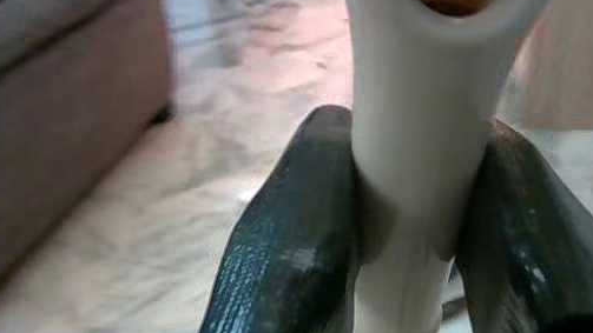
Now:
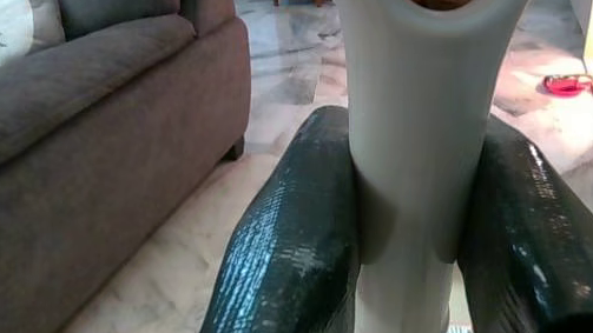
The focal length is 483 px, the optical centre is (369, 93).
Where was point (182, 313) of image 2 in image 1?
[123, 252]
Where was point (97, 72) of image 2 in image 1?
[12, 35]
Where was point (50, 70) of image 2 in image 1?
out of view
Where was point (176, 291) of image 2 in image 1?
[116, 235]
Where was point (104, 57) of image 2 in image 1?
[17, 21]
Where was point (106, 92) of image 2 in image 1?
[24, 53]
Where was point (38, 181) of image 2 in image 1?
out of view
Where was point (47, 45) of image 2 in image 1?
out of view
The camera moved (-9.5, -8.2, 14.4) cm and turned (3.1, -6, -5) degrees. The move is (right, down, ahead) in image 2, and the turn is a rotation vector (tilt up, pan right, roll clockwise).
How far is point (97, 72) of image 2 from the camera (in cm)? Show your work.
Match in image 1: (12, 35)
Lens distortion: small
With the camera's turn undone = (12, 35) rotated by (-3.1, 6, 5) degrees = (91, 38)
Parallax in y = 38 - 72 = -34 px
Pixels from centre = 38 - 93 = -55 px
Depth = (focal length * move down - pixels from centre * move ahead) / parallax = (483 * (-8.2) - (-55) * 14.4) / (-34) = (-3960.6 - (-792)) / (-34) = -3168.6 / (-34) = 93.2 cm
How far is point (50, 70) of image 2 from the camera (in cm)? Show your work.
Match in image 1: out of view, so can't triangulate
Depth by eye: about 88.5 cm
